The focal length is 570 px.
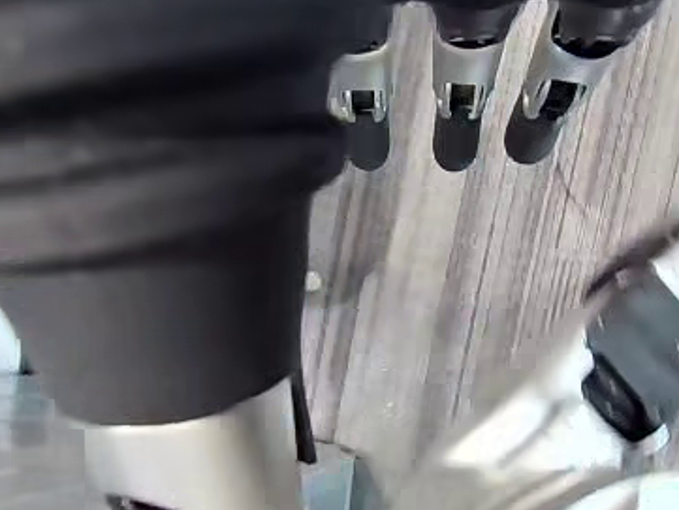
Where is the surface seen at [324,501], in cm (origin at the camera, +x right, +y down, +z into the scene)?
(-1.6, 24.7, 55.6)

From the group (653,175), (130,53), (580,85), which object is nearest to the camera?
(130,53)

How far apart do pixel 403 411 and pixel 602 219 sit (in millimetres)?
298

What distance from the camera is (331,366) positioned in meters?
0.681

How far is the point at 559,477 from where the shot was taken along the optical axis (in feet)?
0.735

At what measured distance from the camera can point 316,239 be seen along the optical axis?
705mm

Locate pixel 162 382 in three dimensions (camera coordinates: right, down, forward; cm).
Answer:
(-1.8, 1.3, 5.8)

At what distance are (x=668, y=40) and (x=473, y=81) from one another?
49.8 cm

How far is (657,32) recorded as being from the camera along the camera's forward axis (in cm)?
57.6

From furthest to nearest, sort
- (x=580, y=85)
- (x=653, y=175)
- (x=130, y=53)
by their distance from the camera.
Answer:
(x=653, y=175) → (x=580, y=85) → (x=130, y=53)

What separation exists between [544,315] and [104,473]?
22.72 inches

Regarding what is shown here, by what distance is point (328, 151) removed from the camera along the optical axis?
6.1cm

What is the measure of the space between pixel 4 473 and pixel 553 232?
54.5 cm

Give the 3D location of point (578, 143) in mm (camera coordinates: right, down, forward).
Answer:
(248, -115, 592)

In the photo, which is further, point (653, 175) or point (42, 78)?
point (653, 175)

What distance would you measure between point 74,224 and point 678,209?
615 millimetres

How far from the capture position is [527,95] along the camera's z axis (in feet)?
0.584

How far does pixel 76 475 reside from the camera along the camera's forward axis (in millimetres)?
462

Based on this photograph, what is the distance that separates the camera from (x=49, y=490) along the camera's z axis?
0.424 meters

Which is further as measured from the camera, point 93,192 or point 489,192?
point 489,192

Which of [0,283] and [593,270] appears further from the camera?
[593,270]

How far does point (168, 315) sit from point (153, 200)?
11 millimetres

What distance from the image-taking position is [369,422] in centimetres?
65.3
